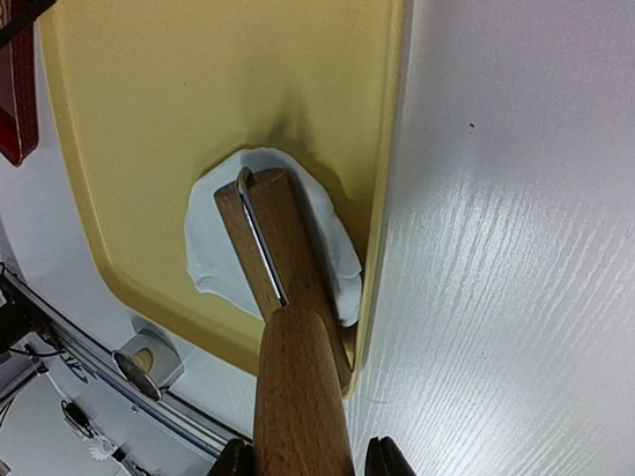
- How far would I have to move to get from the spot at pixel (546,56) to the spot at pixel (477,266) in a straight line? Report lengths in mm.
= 81
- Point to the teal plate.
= No teal plate in this image
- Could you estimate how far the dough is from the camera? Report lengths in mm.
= 199
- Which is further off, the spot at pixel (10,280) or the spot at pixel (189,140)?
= spot at pixel (10,280)
